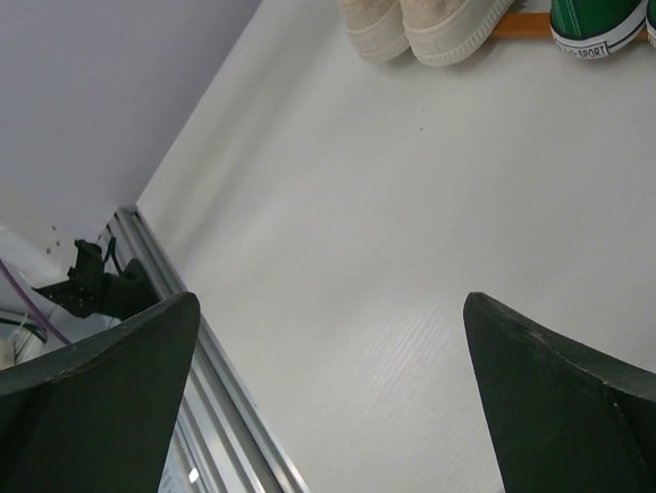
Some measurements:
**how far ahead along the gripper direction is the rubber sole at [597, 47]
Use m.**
0.237 metres

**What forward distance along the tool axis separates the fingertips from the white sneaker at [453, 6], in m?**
0.324 metres

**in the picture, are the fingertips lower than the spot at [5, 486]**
No

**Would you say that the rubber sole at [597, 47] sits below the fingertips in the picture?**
No

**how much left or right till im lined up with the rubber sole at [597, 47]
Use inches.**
Right: 7.6 inches

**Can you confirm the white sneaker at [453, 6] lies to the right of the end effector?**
Yes

